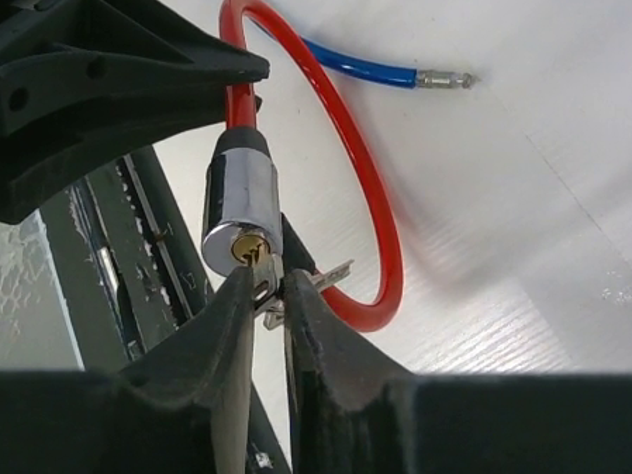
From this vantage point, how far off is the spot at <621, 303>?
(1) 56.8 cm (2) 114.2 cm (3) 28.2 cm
3
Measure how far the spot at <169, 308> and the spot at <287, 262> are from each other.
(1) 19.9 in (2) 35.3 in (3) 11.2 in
3
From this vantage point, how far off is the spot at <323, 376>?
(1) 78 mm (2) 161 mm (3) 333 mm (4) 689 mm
1
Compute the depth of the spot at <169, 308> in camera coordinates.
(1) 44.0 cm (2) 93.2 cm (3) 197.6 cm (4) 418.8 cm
1
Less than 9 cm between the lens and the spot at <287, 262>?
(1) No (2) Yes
1
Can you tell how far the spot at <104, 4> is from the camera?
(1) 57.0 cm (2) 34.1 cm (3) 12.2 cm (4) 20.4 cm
4
